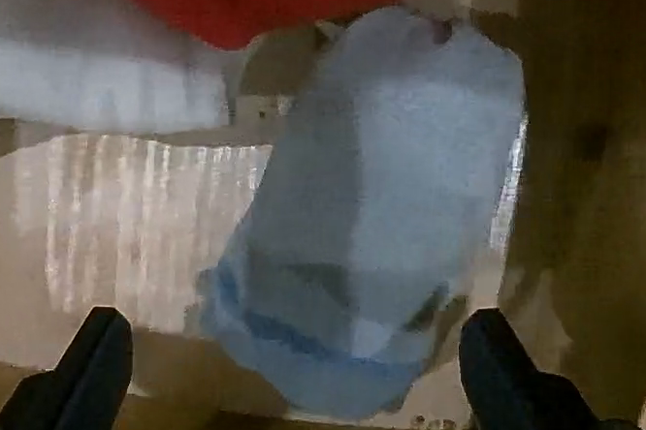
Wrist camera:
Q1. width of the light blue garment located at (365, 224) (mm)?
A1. about 54 millimeters

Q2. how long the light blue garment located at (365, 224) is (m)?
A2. about 0.099 meters

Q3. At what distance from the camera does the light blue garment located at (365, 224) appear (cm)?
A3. about 13.7 centimeters

